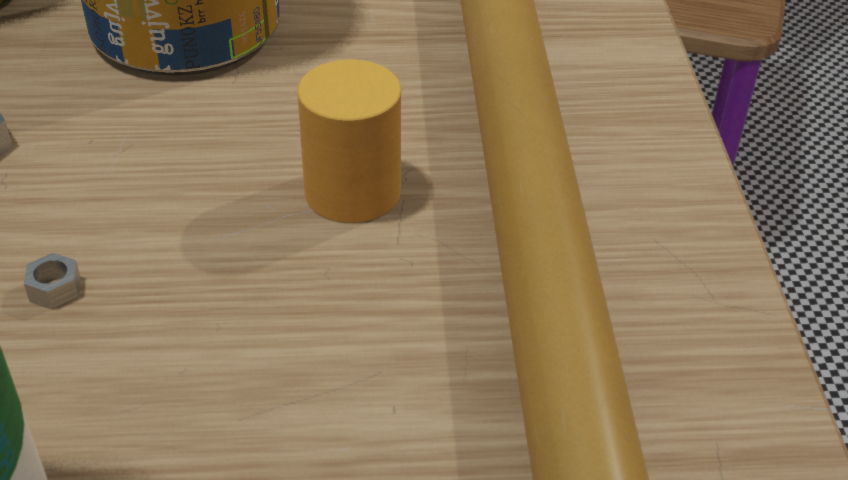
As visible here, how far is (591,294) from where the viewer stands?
274 millimetres

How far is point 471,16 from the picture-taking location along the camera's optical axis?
14.65 inches

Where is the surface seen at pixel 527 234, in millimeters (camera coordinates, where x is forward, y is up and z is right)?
(289, 1, 26)

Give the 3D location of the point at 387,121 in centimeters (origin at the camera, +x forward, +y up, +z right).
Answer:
(30.7, 3.2, -1.0)

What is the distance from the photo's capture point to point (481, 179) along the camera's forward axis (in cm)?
34.1

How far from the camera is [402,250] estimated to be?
31.8 centimetres

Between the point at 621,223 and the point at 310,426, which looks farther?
the point at 621,223

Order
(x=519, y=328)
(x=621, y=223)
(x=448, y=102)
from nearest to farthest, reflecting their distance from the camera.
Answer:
1. (x=519, y=328)
2. (x=621, y=223)
3. (x=448, y=102)

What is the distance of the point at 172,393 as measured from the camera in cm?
27.9

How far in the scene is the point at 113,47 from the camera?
372 millimetres

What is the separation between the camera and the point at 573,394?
24.9 centimetres

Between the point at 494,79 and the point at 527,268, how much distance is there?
8.1 centimetres

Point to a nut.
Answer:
(49, 272)

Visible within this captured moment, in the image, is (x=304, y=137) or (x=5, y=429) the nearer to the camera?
(x=5, y=429)

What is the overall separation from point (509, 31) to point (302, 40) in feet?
0.262

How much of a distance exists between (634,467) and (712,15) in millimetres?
1166

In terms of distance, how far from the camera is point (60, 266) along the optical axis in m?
0.304
